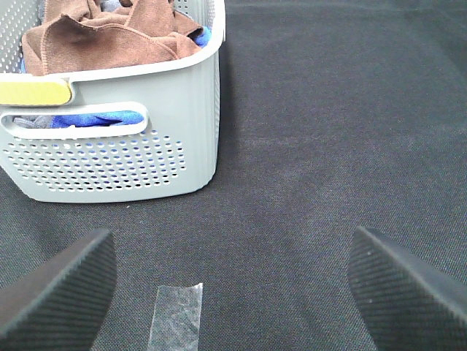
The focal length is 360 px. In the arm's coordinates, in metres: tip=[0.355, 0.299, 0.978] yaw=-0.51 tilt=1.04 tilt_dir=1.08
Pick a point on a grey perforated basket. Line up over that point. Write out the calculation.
Grey perforated basket: at (168, 146)
Spot straight below the gripper: below the image
Offset right in the image: about -0.063 m
Offset up in the image: about 0.182 m
Image right, in the arm's axes = (cos(yaw), sin(yaw)) = (cos(-0.51), sin(-0.51)) = (0.873, -0.488)
Image up, in the arm's axes = (-sin(yaw), cos(yaw)) = (0.488, 0.873)
Move = offset right * image right + offset up * image up = -0.063 * (0.873, -0.488) + 0.182 * (0.488, 0.873) = (0.034, 0.190) m
New position = tip + move = (0.355, 0.299) + (0.034, 0.190) = (0.389, 0.489) m
Distance to move = sqrt(0.034^2 + 0.190^2) = 0.193 m
Lined up before the move (within 0.02 m)? 0.193 >= 0.02, so no
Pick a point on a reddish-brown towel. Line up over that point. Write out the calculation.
Reddish-brown towel: at (117, 33)
Spot straight below the gripper: below the image
Offset right in the image: about -0.143 m
Offset up in the image: about 0.356 m
Image right, in the arm's axes = (cos(yaw), sin(yaw)) = (cos(-0.51), sin(-0.51)) = (0.873, -0.488)
Image up, in the arm's axes = (-sin(yaw), cos(yaw)) = (0.488, 0.873)
Move = offset right * image right + offset up * image up = -0.143 * (0.873, -0.488) + 0.356 * (0.488, 0.873) = (0.049, 0.381) m
New position = tip + move = (0.355, 0.299) + (0.049, 0.381) = (0.404, 0.680) m
Distance to move = sqrt(0.049^2 + 0.381^2) = 0.384 m
Lined up before the move (within 0.02 m)? 0.384 >= 0.02, so no
